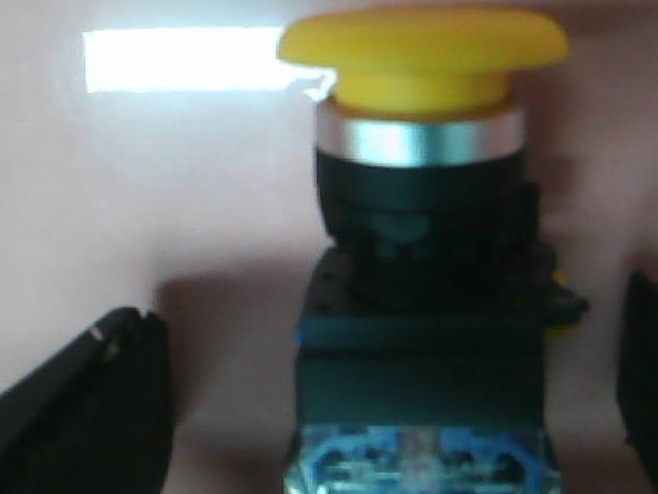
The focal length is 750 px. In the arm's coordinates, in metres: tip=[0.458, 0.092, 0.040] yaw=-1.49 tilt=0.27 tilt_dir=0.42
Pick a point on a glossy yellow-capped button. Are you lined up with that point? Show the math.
Glossy yellow-capped button: pixel (401, 58)
Where the gripper would land: (393, 357)
Error right in the picture ≈ 0.004 m
Error up in the picture ≈ 0.045 m
Picture right, in the arm's axes = (cos(yaw), sin(yaw)) = (cos(-1.49), sin(-1.49)) = (0.081, -0.997)
Picture up, in the arm's axes = (-sin(yaw), cos(yaw)) = (0.997, 0.081)
Move = error right * picture right + error up * picture up = 0.004 * (0.081, -0.997) + 0.045 * (0.997, 0.081) = (0.045, 0.000) m
Target = tip + move = (0.458, 0.092) + (0.045, 0.000) = (0.503, 0.092) m
Length of the move = sqrt(0.045^2 + 0.000^2) = 0.045 m
Lined up (within 0.02 m)? 0.045 >= 0.02, so no
